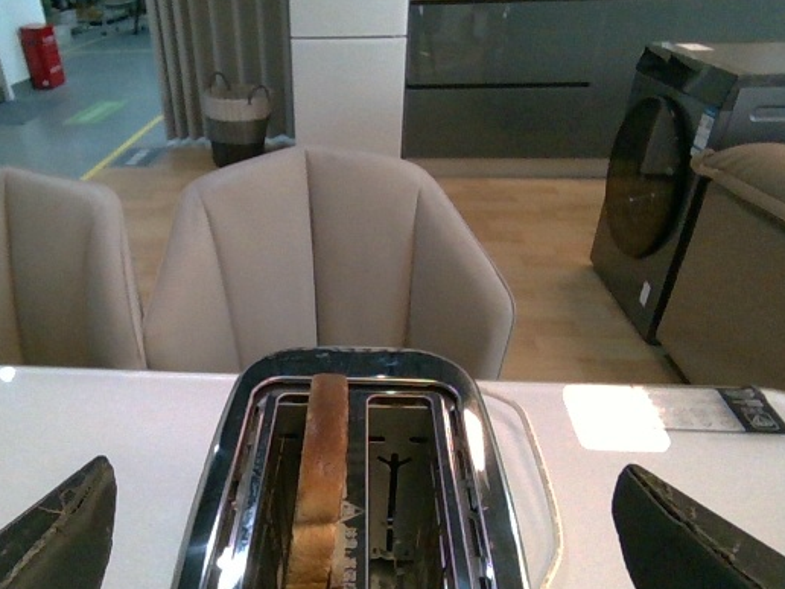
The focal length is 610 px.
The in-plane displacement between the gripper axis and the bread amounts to 0.7 centimetres left and 10.8 centimetres down.
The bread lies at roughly 25.5 centimetres from the camera.
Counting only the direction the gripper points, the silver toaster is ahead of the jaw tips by 12.4 centimetres.
